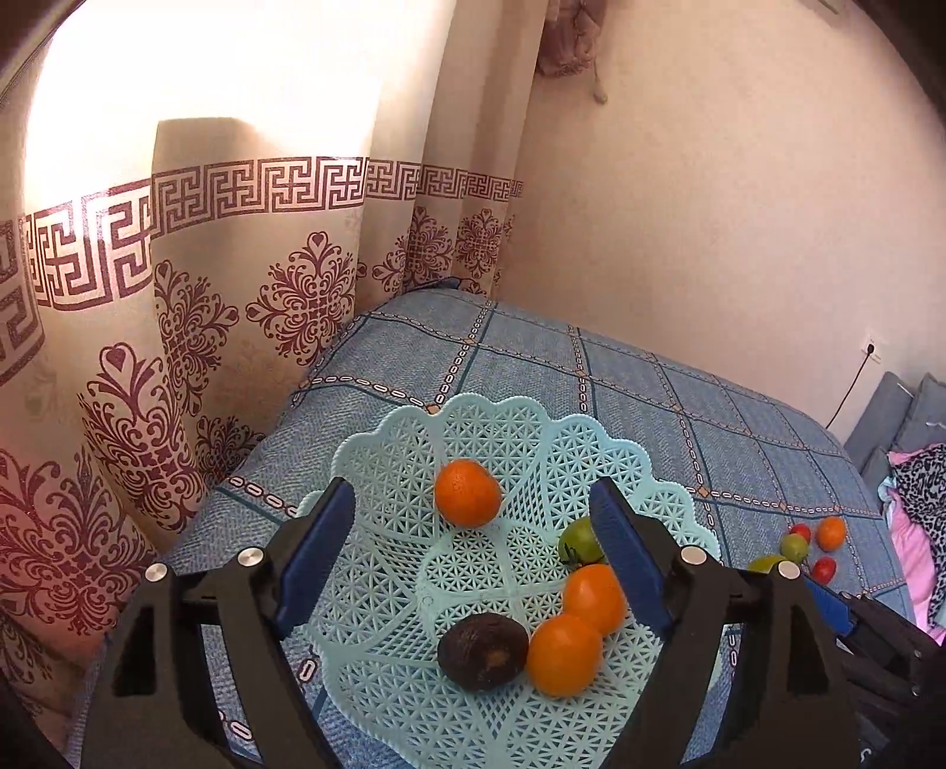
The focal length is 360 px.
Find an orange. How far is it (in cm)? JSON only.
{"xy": [468, 493], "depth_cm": 18.6}
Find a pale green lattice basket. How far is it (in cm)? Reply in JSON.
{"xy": [515, 414], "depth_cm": 23.1}
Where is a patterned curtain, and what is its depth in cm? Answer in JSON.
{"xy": [178, 325], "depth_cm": 22.6}
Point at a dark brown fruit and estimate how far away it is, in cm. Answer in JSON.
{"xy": [483, 650], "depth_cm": 12.4}
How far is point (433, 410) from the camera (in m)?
0.28
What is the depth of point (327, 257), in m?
0.30
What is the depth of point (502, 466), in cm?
23.0
